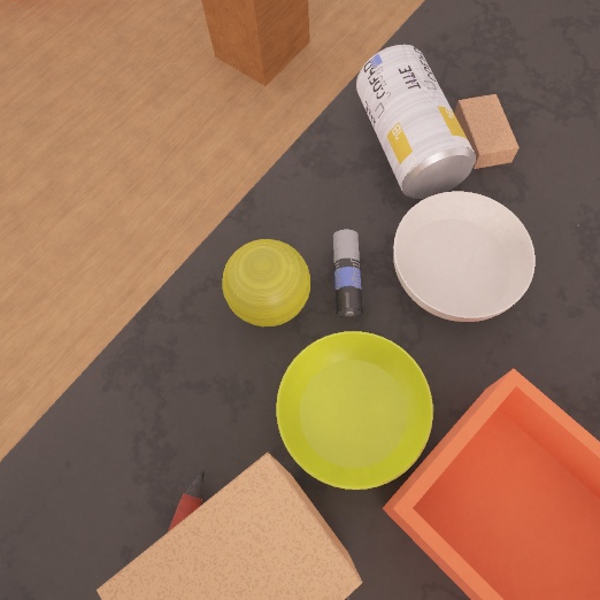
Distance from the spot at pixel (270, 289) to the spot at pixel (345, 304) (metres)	0.068
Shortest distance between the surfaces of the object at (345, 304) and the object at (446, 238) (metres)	0.028
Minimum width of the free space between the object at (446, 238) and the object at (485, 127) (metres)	0.047
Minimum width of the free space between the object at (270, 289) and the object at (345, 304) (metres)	0.023
